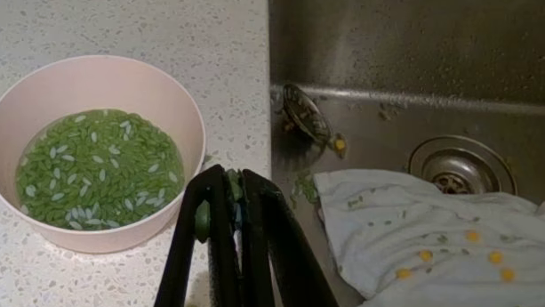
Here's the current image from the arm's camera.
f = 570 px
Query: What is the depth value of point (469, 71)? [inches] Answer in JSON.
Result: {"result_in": 26.3}
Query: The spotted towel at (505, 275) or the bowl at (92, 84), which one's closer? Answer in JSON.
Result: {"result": "bowl"}
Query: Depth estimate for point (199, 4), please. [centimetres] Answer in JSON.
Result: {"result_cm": 44.0}
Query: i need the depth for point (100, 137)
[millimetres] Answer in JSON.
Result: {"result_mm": 338}
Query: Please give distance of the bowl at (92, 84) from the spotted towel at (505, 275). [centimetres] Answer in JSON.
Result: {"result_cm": 43.8}
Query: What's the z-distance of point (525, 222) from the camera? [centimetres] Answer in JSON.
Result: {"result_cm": 61.3}
